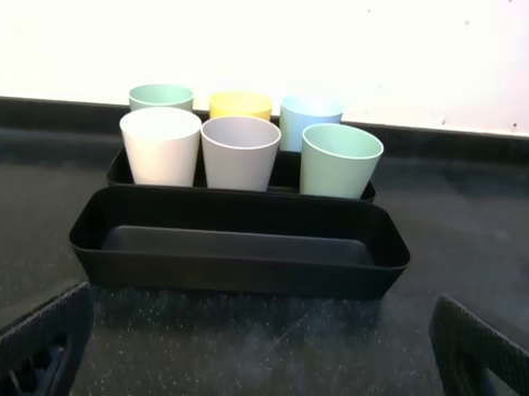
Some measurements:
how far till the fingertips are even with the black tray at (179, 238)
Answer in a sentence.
The forward distance from the fingertips along the approach axis to the black tray at (179, 238) is 22.1 centimetres.
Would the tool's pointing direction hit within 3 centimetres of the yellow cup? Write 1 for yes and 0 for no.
0
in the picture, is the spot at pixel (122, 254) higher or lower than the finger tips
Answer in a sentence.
In the picture, the spot at pixel (122, 254) appears higher than the finger tips.
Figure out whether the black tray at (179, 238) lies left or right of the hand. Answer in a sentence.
With respect to the fingers, the black tray at (179, 238) is located on the left.
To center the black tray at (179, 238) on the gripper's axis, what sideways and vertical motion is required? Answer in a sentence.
The in-plane displacement from the gripper axis to the black tray at (179, 238) amounts to 7.8 centimetres left and 11.7 centimetres down.
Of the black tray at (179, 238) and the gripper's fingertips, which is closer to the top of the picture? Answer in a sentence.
The black tray at (179, 238) is nearer the top of the picture than the gripper's fingertips.
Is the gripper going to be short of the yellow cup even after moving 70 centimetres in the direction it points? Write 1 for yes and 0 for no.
0
